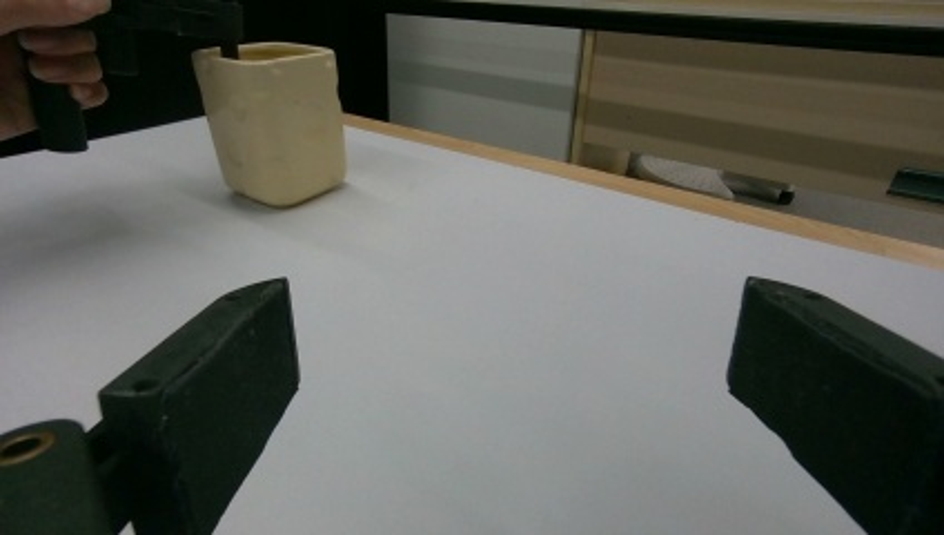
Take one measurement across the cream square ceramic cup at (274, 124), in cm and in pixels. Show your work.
Real size ≈ 9.6 cm
Edges: (212, 132), (341, 116)
Size in the image = √((341 − 212)² + (132 − 116)²) = 130 px
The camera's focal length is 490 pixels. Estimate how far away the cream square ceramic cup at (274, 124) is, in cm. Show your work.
Distance = focal length × real size ÷ size in the image = 490 × 9.6 ÷ 130 = 36.2 cm
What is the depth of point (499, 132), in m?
1.639
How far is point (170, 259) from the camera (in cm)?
31.3
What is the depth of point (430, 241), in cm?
34.0
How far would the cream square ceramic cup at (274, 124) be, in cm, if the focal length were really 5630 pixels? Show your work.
Distance = focal length × real size ÷ size in the image = 5630 × 9.6 ÷ 130 = 415.8 cm
